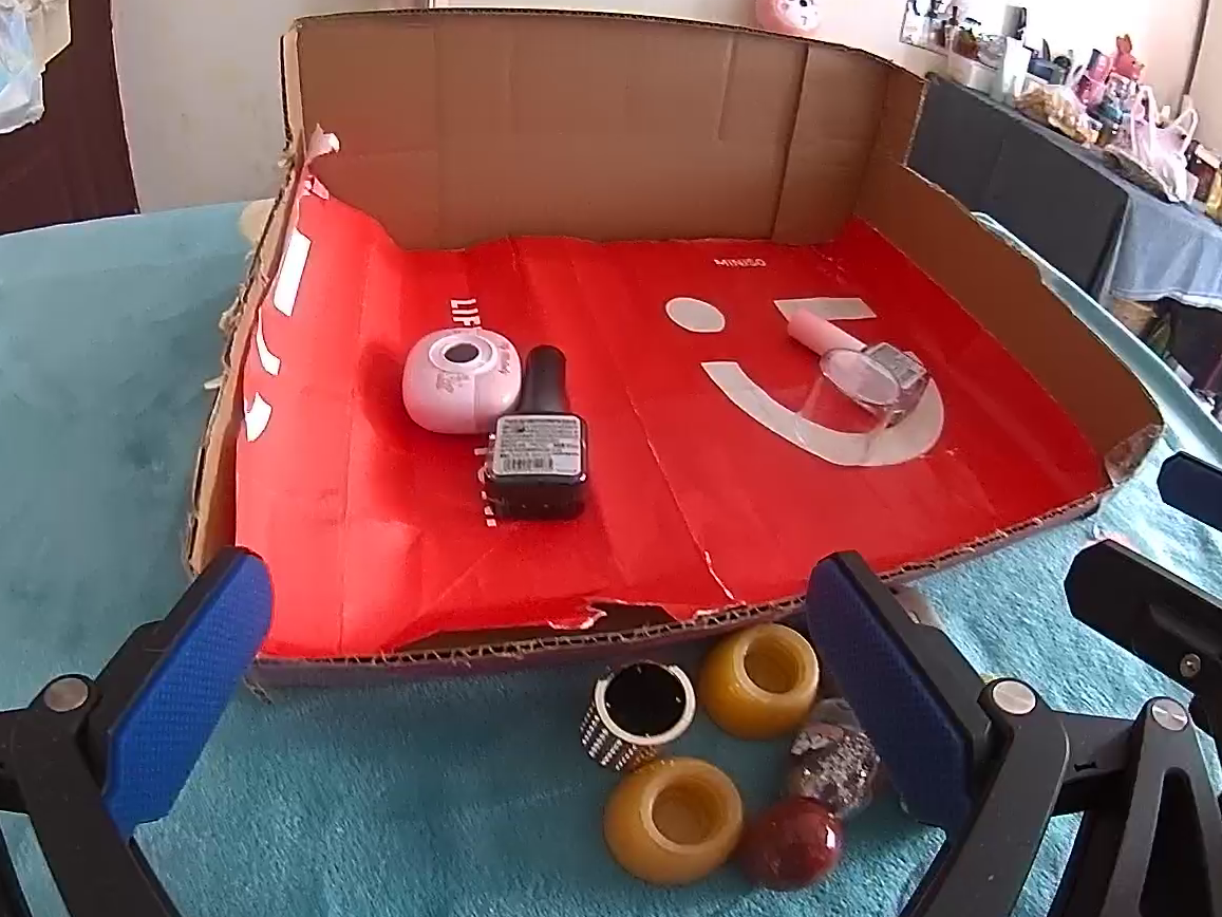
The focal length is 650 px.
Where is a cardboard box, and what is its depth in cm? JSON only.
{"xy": [594, 138], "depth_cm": 34.6}
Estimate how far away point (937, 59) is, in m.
1.24
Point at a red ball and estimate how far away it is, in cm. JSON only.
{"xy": [793, 841], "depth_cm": 12.2}
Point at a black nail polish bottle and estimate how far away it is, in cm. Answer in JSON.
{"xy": [538, 440], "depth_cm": 22.2}
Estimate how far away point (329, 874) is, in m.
0.12
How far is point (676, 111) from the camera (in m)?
0.34
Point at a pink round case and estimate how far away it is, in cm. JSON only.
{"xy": [458, 380], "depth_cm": 24.1}
